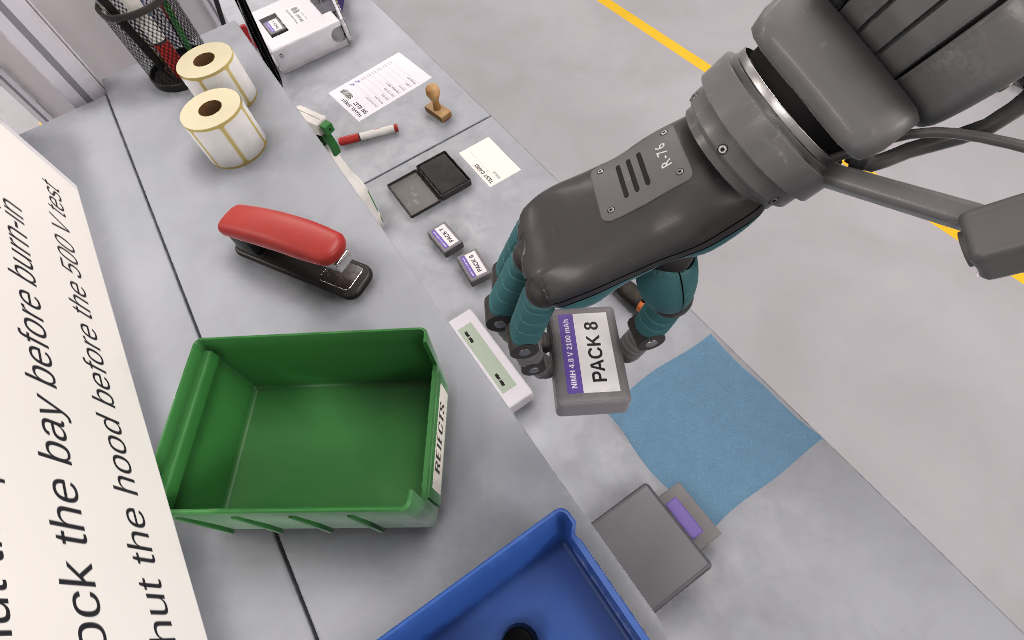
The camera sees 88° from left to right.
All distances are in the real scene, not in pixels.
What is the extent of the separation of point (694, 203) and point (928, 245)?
6.627 feet

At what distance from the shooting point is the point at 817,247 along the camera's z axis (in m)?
1.791

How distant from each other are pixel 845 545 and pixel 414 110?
1152 millimetres

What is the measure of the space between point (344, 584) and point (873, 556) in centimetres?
67.9

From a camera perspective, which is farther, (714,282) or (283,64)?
(714,282)

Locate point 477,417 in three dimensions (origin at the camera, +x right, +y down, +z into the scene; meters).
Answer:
(-0.027, 0.075, 0.410)

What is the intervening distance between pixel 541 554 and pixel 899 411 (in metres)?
1.570

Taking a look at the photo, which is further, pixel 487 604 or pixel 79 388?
pixel 487 604

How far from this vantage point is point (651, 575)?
62.8 cm

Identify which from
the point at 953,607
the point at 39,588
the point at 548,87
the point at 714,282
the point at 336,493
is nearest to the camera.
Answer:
the point at 39,588

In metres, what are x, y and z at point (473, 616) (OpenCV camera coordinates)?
(-0.025, 0.189, 0.340)

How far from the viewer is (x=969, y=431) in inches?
57.09

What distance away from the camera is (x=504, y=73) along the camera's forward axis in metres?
2.430

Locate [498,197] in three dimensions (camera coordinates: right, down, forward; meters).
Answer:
(-0.027, -0.245, 1.069)

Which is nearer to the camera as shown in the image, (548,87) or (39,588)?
(39,588)

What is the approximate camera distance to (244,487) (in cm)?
39.9

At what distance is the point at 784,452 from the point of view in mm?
765

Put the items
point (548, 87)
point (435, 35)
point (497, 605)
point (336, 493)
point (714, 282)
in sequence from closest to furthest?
point (497, 605)
point (336, 493)
point (714, 282)
point (548, 87)
point (435, 35)

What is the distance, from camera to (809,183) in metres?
0.197

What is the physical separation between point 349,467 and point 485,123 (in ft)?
3.140

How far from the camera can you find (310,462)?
1.323 ft

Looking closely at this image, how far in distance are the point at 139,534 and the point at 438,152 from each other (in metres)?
1.004

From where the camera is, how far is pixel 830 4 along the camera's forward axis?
6.87 inches
